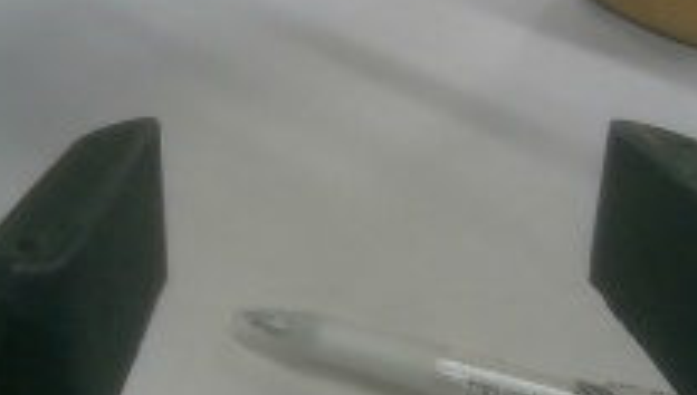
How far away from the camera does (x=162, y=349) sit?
0.196 m

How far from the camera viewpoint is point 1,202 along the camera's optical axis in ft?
0.785

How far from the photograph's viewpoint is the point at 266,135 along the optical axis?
24.9cm

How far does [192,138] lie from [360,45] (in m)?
0.076

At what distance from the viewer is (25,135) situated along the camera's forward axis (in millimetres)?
261

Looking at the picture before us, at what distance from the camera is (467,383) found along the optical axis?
17.3 cm

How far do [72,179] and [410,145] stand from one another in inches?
6.54

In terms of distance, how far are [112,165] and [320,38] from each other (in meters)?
0.210

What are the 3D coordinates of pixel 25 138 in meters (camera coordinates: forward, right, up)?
(0.260, -0.119, 0.021)

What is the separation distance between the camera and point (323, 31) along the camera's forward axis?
28.7 cm

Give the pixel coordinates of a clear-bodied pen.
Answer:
(474, 386)

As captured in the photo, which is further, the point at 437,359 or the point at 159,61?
the point at 159,61

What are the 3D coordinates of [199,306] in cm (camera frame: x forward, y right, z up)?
(20.4, -4.1, -3.0)

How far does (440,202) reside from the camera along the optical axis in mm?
221

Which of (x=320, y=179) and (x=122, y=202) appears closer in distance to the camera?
(x=122, y=202)

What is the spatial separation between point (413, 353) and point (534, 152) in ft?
0.278

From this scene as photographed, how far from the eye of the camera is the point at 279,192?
0.756 ft

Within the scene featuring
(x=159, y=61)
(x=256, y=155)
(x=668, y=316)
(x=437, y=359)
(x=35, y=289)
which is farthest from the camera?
(x=159, y=61)
